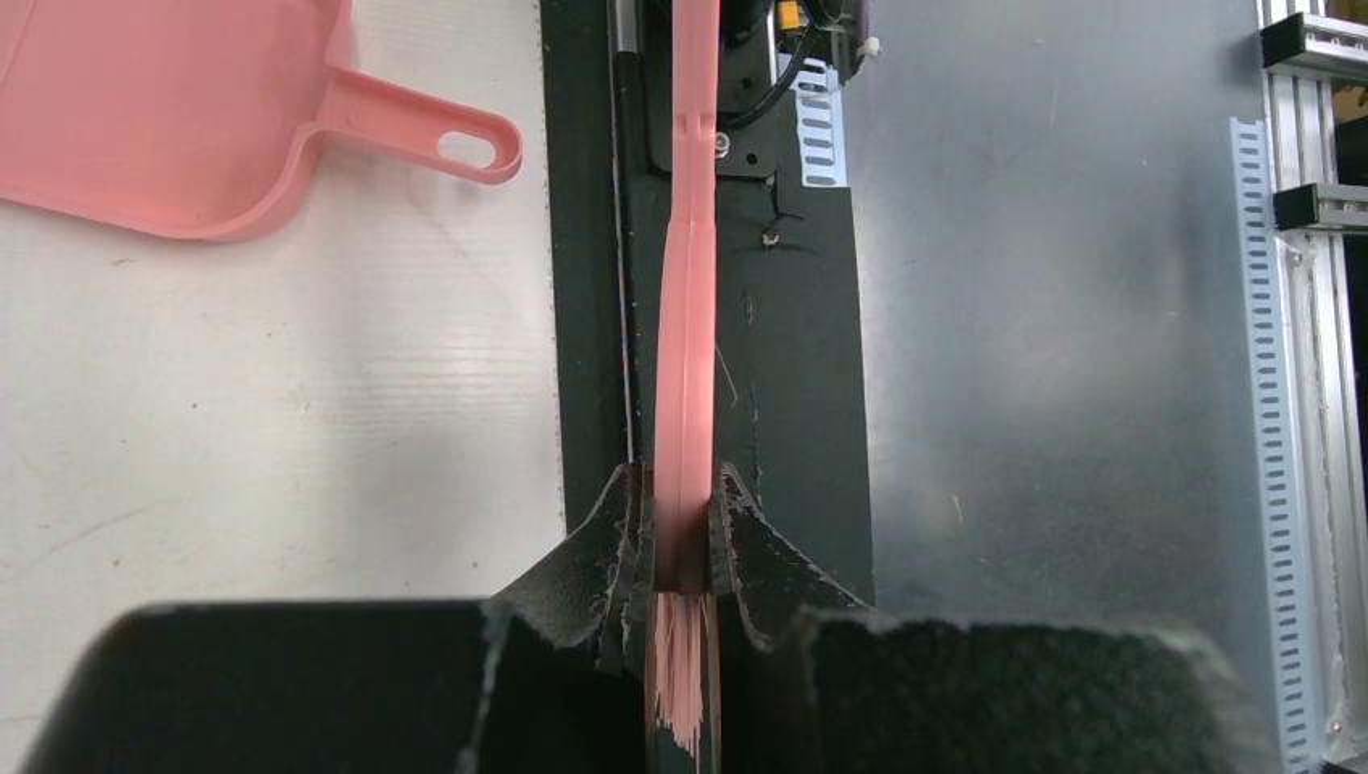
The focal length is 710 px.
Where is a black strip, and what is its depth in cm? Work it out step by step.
Location: (596, 323)
Edge pixels: (553, 264), (616, 261)
Size in pixels = sqrt((616 - 553)^2 + (264 - 261)^2) = 63 px
Actual size ≈ 3.2 cm
Depth = focal length * actual size / size in pixels = 710 * 3.2 / 63 = 36.1 cm
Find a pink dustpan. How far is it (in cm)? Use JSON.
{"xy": [178, 100], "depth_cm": 27.7}
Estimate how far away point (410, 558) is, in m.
0.301
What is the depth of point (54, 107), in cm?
26.2
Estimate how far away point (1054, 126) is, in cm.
45.5
